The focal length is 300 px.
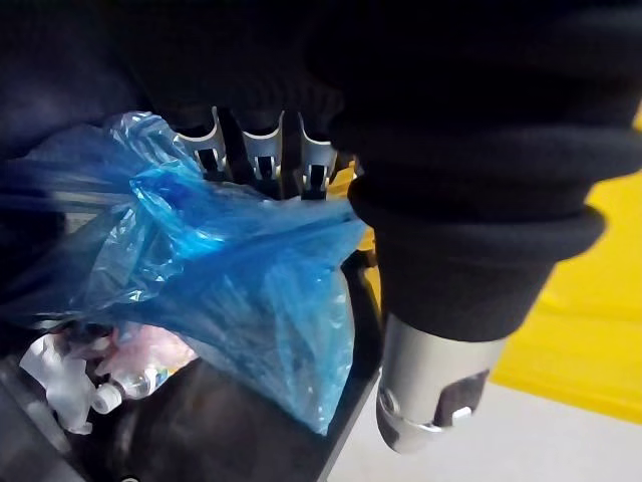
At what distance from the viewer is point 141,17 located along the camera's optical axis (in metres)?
0.060

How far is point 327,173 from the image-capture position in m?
0.158

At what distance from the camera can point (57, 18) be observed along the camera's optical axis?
14.3 centimetres

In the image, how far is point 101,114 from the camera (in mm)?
181

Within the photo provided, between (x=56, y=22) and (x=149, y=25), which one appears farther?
(x=56, y=22)

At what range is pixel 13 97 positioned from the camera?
157 mm

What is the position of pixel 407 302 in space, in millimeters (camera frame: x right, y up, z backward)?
(21, -14, -79)

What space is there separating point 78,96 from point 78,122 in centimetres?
1.6

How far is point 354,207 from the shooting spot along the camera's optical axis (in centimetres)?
7.1

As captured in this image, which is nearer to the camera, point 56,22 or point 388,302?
point 388,302

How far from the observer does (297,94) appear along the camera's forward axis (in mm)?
67

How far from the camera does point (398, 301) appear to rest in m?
0.082

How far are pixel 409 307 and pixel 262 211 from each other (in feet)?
0.300

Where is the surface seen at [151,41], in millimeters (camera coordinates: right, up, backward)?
(-37, 44, -64)

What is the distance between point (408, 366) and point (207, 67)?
0.093 metres

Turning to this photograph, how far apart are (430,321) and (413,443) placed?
0.190 ft

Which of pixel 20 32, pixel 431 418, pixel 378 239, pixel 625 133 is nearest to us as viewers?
pixel 625 133

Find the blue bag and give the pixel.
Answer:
(242, 272)
